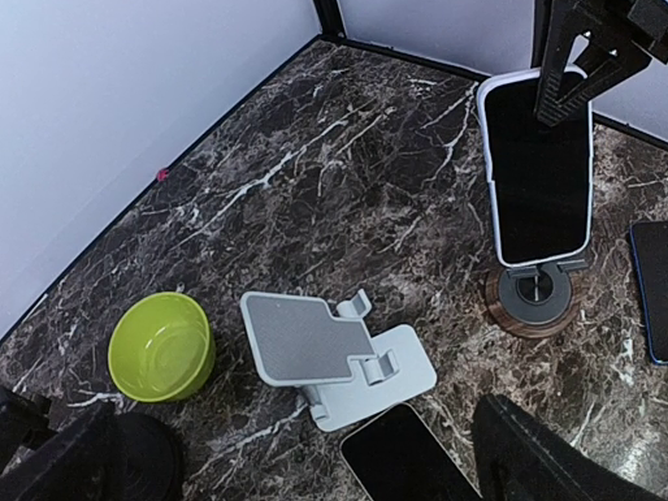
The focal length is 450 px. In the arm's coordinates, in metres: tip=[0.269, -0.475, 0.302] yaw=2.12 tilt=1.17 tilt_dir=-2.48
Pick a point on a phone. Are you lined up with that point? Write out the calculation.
Phone: pixel (663, 275)
Going straight down, the gripper lands at: (393, 492)
Offset right in the picture ~ 0.286 m
Offset up in the picture ~ 0.130 m
Picture right, in the arm's axes = (cos(yaw), sin(yaw)) = (cos(2.12), sin(2.12)) = (-0.522, 0.853)
Picture up, in the arm's axes = (-sin(yaw), cos(yaw)) = (-0.853, -0.522)
Move = offset right * picture right + offset up * picture up = 0.286 * (-0.522, 0.853) + 0.130 * (-0.853, -0.522) = (-0.260, 0.176) m
Goal = tip + move = (0.269, -0.475) + (-0.260, 0.176) = (0.009, -0.299) m
Length of the move = sqrt((-0.260)**2 + 0.176**2) = 0.314 m
Lined up (within 0.02 m)? 0.314 >= 0.02, so no
